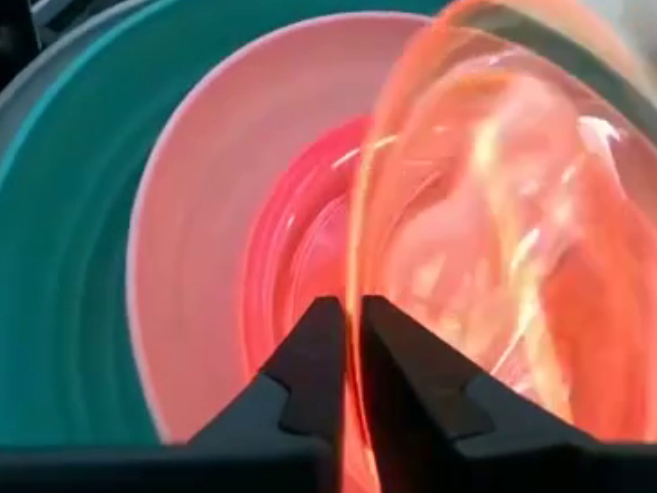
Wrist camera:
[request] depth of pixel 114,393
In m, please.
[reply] 0.148 m
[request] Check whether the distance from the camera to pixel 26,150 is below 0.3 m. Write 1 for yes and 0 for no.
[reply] 1
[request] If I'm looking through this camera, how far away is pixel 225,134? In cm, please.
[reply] 16.6 cm
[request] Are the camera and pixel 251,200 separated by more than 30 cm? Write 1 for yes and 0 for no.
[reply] 0
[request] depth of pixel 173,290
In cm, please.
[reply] 14.3 cm
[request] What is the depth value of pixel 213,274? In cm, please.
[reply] 15.1 cm
